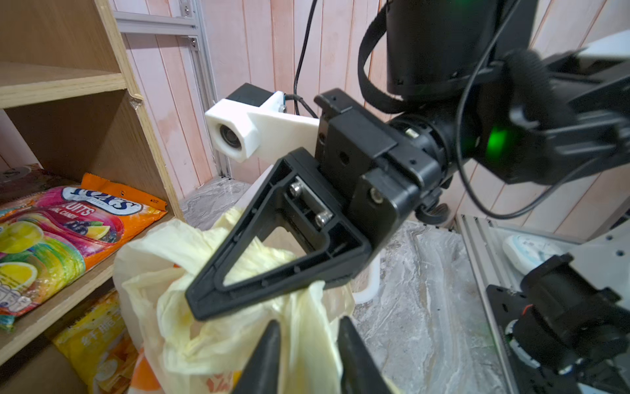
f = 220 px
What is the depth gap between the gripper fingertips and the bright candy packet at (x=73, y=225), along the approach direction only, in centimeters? 12.6 cm in the pointing direction.
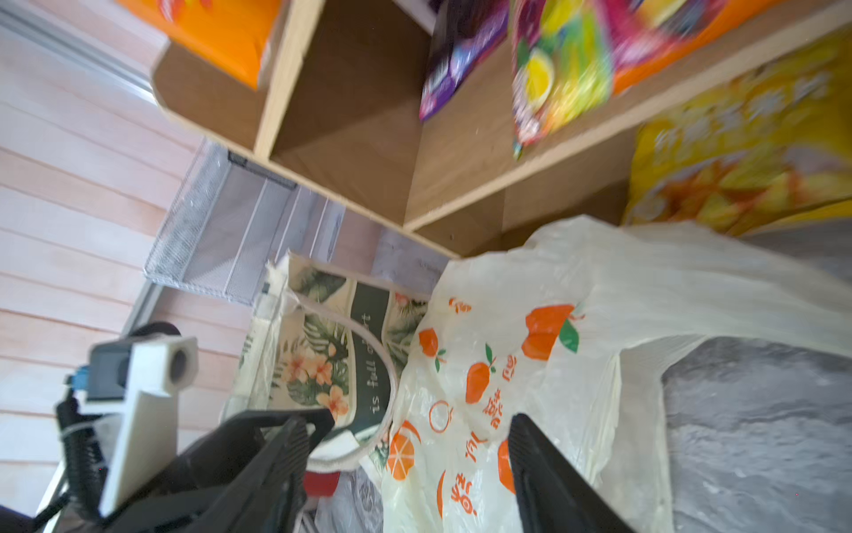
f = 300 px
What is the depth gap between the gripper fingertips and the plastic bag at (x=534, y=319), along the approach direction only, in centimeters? 14.9 cm in the pointing direction.
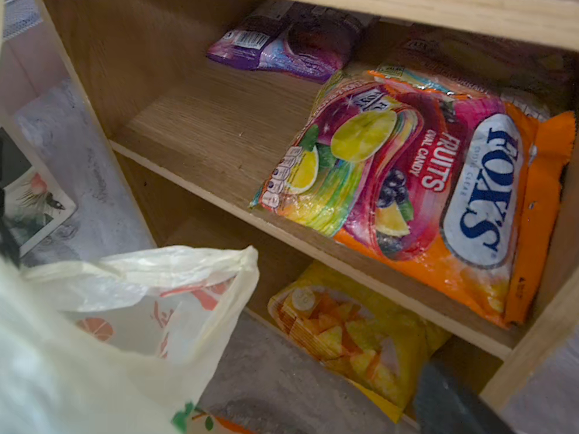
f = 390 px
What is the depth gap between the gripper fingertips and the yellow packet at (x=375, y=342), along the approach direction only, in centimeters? 15.4 cm in the pointing direction.
